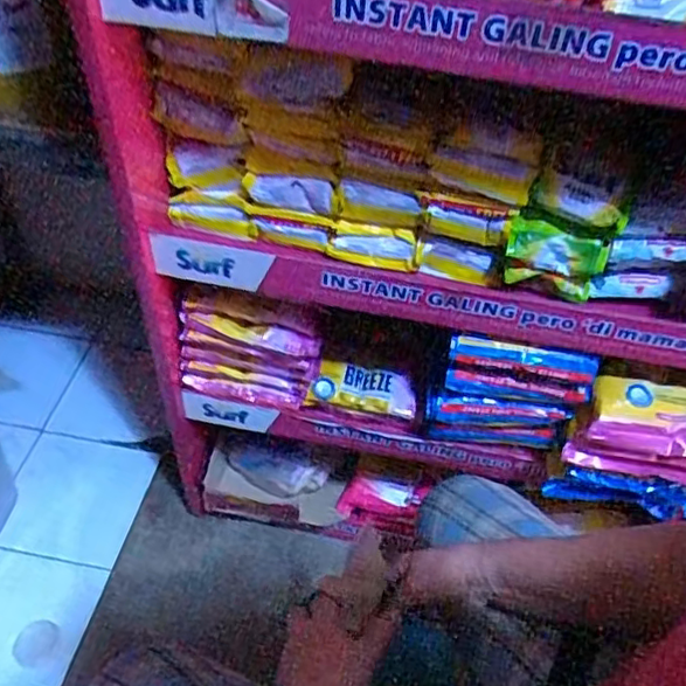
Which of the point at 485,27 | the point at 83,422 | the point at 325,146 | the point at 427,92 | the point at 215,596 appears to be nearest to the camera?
the point at 485,27

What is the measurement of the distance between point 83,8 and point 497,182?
0.330 m

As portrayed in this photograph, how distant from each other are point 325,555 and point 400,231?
529mm

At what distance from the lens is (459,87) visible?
48.0cm

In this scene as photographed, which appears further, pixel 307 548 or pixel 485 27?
pixel 307 548

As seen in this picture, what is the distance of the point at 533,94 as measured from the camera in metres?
0.468

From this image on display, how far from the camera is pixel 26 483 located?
1006 mm

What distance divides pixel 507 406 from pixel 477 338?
9.4cm

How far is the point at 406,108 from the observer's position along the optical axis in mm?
517

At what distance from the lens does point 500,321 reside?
60.8cm

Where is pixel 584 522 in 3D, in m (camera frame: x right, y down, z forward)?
(0.317, 0.236, 0.851)

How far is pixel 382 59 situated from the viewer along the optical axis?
0.469 meters

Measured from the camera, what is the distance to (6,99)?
66.1 centimetres

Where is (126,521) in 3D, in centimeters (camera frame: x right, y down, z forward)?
(-31.3, 26.0, 96.1)

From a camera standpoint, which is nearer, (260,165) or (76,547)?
(260,165)

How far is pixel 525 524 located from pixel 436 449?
16.7cm

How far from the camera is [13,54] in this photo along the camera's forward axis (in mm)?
649

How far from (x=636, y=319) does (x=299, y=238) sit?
31.5cm

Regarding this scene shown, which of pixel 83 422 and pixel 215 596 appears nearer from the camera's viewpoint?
pixel 215 596

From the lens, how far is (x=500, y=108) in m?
0.492

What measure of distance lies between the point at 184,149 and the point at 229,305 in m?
0.162

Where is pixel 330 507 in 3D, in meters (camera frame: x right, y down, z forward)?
(-0.018, 0.238, 0.949)

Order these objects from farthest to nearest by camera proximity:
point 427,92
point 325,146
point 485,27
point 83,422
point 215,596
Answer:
point 83,422
point 215,596
point 325,146
point 427,92
point 485,27
